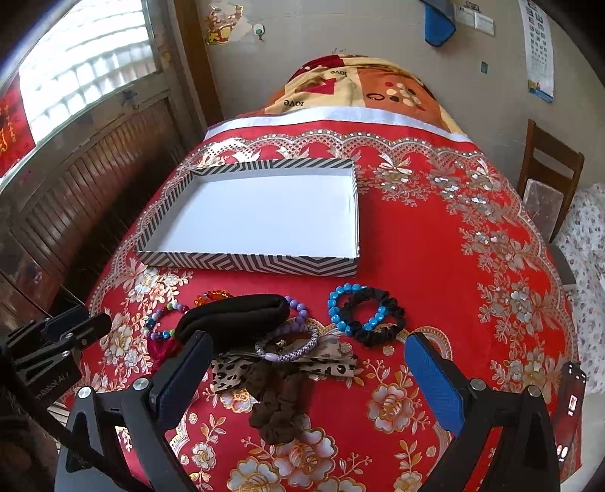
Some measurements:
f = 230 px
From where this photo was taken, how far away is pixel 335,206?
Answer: ~34.5 cm
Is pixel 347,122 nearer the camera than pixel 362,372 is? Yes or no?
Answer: no
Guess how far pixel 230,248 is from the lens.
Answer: ~31.5 cm
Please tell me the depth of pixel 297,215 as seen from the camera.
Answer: ~34.0 cm
